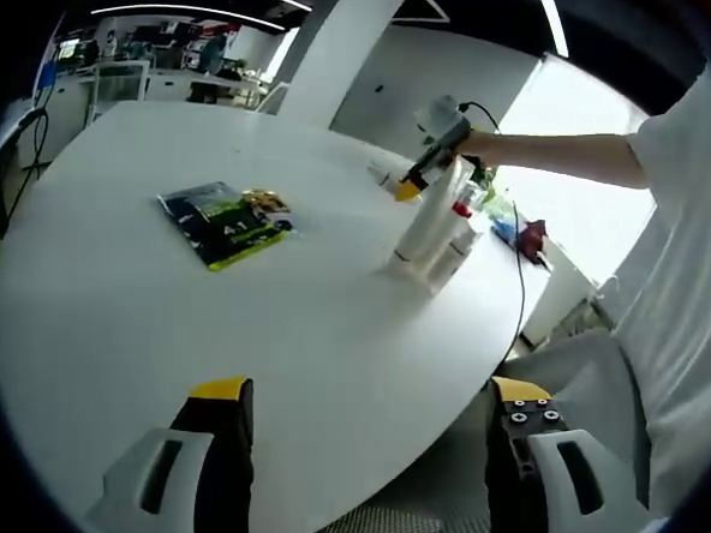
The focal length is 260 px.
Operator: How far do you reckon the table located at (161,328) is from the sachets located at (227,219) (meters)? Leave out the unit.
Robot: 0.173
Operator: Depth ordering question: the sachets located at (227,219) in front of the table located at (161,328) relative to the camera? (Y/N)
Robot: N.
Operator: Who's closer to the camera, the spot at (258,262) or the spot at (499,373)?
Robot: spot at (258,262)
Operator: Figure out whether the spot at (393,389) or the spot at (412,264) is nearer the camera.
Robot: spot at (393,389)
